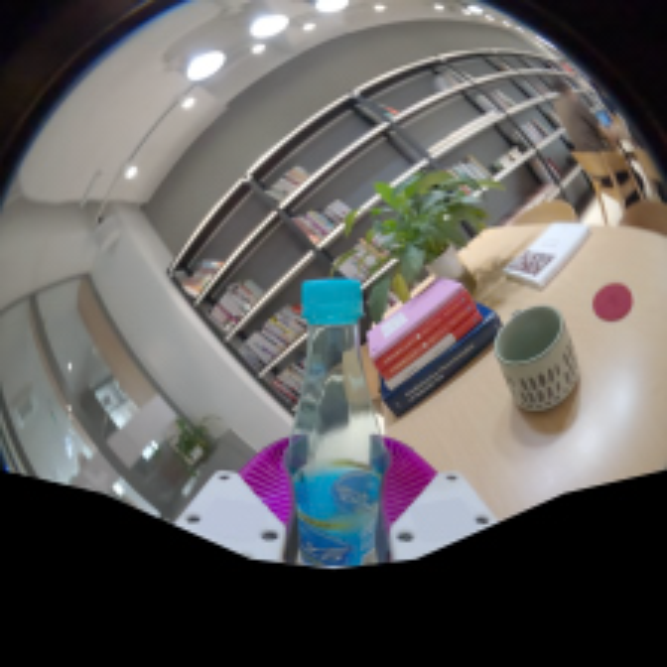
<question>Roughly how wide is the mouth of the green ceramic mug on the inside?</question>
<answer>8.9 cm</answer>
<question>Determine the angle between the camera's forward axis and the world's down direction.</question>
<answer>80 deg</answer>
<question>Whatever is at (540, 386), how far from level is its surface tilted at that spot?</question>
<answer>87 deg</answer>
